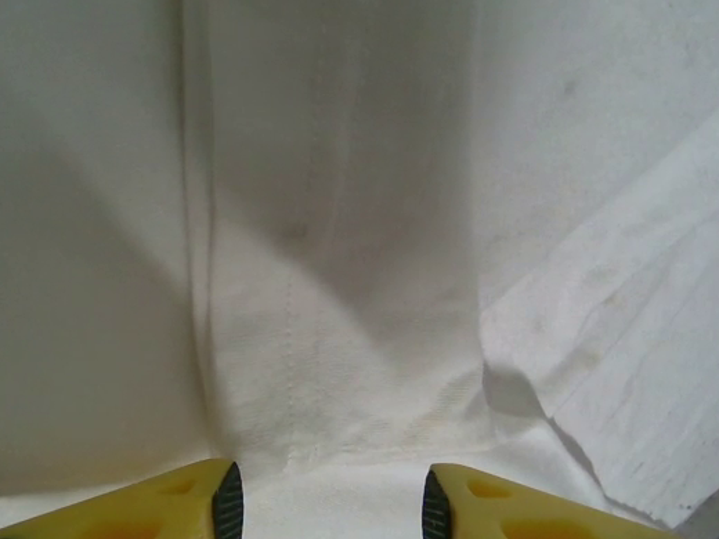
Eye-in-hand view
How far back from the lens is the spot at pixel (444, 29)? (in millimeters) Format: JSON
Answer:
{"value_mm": 105}
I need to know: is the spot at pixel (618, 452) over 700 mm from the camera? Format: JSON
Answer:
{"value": false}
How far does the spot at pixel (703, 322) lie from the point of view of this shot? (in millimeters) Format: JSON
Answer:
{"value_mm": 258}
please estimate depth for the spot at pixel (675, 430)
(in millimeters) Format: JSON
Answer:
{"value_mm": 320}
